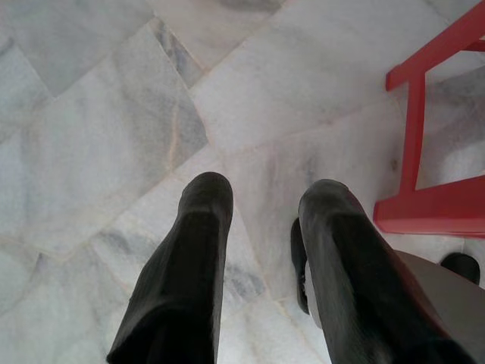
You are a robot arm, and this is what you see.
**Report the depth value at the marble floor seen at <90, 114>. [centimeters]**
72.0

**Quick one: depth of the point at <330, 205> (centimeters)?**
8.2

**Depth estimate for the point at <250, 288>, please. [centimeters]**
64.0

